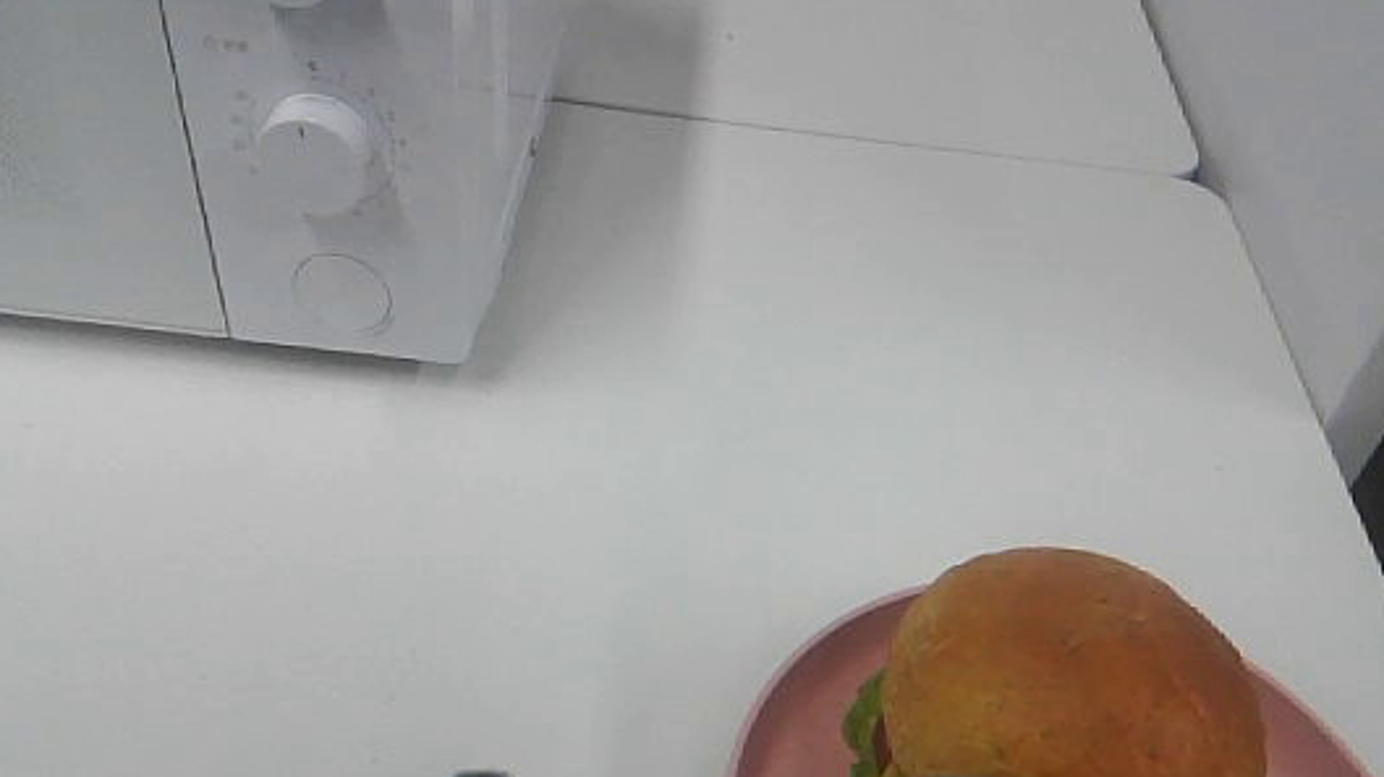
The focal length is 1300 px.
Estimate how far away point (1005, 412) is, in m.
0.536
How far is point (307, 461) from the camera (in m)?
0.497
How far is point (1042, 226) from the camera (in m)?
0.628
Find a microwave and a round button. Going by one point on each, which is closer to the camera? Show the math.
Microwave: pixel (268, 145), depth: about 42.7 cm
Round button: pixel (344, 294), depth: about 49.0 cm
Compare the depths: 42.7 < 49.0
Answer: microwave
